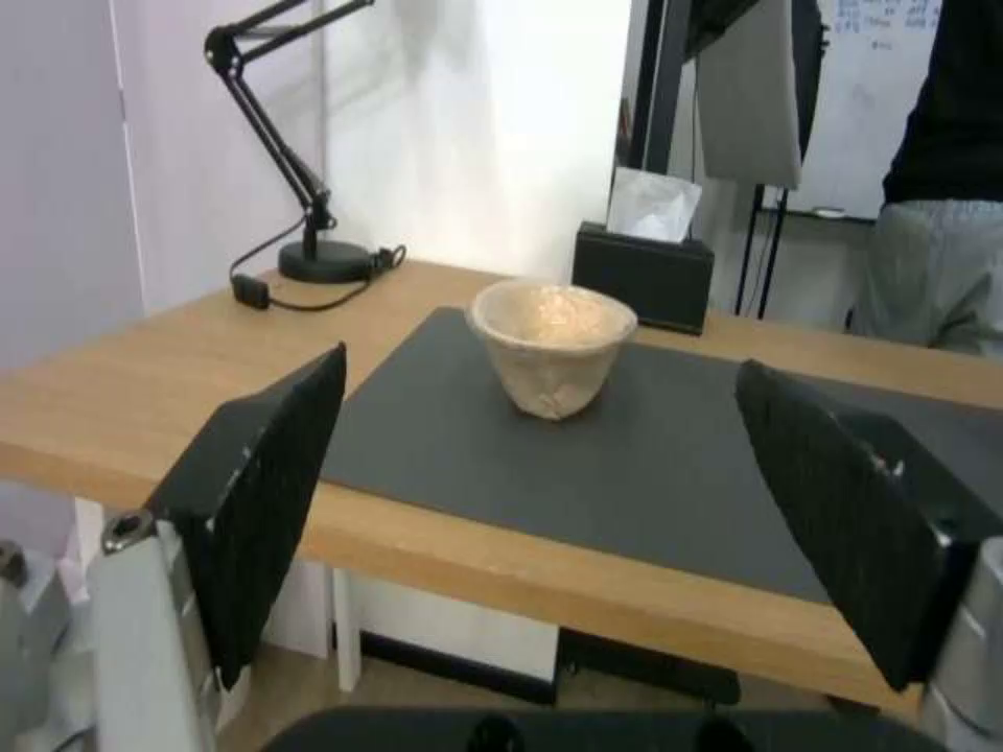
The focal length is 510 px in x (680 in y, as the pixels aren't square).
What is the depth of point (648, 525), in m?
0.362
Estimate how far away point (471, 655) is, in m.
1.252
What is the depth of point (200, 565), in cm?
7.9
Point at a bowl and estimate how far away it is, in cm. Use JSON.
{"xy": [541, 351], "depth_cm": 40.8}
